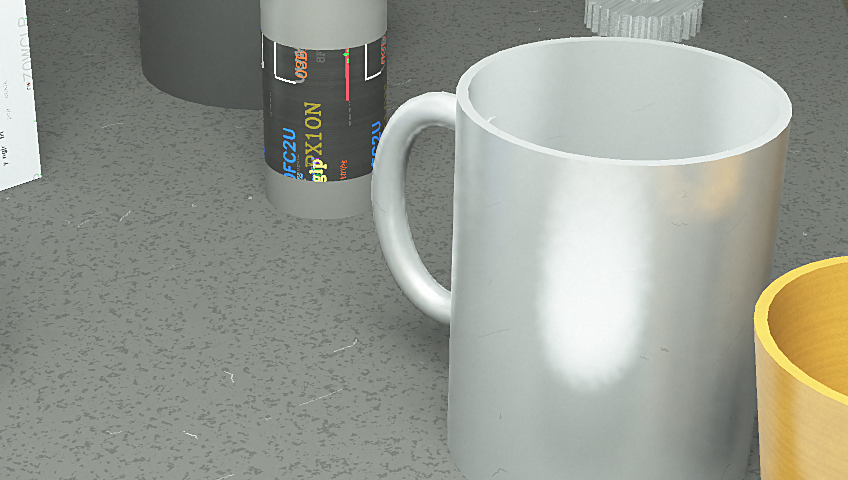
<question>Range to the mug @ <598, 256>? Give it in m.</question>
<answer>0.421 m</answer>
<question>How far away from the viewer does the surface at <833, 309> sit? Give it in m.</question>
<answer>0.422 m</answer>
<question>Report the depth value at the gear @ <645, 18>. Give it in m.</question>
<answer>0.774 m</answer>
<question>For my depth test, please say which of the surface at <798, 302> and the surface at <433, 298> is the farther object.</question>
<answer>The surface at <433, 298></answer>
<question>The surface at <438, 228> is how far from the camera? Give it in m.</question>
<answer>0.614 m</answer>
